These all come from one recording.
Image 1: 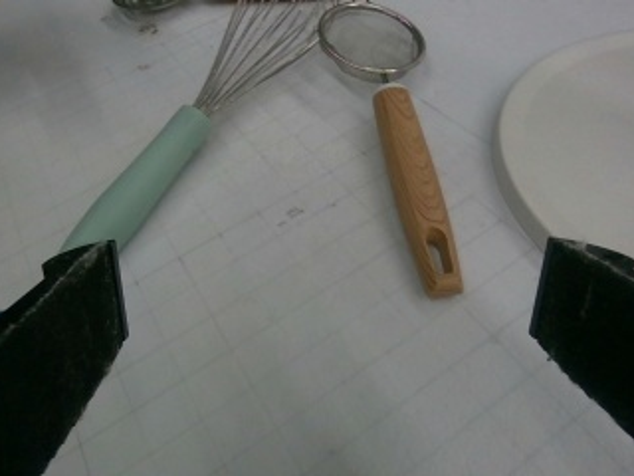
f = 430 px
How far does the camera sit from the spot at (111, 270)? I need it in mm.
85 mm
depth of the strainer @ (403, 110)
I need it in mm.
232 mm
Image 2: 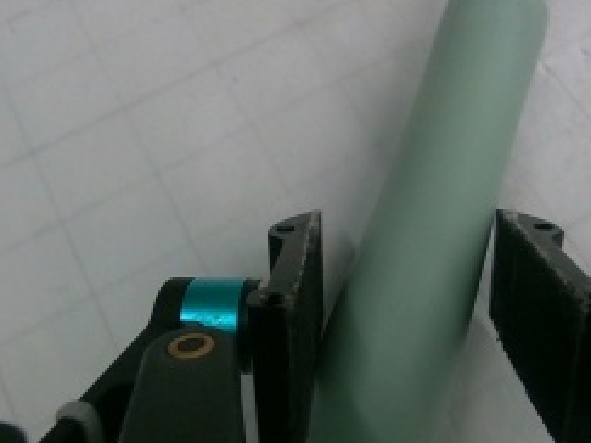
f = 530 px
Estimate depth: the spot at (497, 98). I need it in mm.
86 mm
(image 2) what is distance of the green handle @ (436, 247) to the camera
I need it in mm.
79 mm
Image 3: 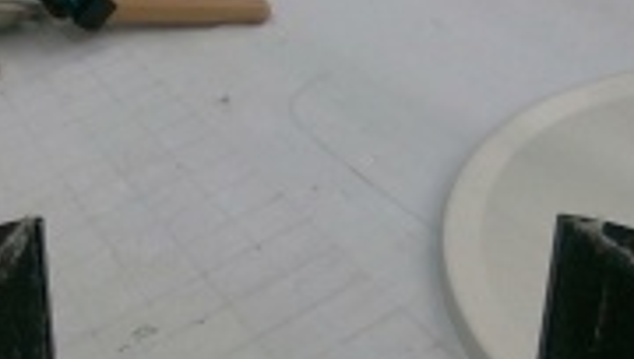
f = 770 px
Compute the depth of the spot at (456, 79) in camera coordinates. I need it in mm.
374 mm
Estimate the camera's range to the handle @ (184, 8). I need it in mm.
428 mm
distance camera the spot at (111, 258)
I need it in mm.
301 mm
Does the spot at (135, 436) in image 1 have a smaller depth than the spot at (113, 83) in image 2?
no
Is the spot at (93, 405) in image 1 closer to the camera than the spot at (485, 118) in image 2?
no
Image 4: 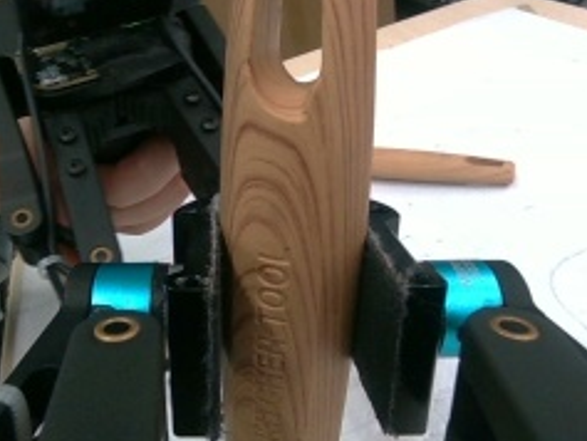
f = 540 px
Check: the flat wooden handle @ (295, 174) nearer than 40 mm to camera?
no
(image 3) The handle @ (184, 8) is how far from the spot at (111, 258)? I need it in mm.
180 mm
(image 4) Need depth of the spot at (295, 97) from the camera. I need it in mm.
82 mm
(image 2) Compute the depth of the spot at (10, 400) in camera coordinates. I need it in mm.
114 mm
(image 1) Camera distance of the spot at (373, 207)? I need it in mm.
228 mm
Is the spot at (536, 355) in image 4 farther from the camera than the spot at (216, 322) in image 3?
no
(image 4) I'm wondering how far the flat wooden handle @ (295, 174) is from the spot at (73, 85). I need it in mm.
91 mm
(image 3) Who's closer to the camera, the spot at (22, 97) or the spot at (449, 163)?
the spot at (449, 163)
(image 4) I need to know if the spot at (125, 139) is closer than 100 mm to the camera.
no
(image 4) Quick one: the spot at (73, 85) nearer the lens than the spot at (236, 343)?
no
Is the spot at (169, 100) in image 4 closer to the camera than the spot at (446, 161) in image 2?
no
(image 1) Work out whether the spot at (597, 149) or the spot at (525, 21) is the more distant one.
the spot at (525, 21)
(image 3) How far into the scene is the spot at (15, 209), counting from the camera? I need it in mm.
329 mm
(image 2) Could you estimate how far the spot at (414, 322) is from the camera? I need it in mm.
76 mm
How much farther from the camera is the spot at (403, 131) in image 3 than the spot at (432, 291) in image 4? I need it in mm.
269 mm
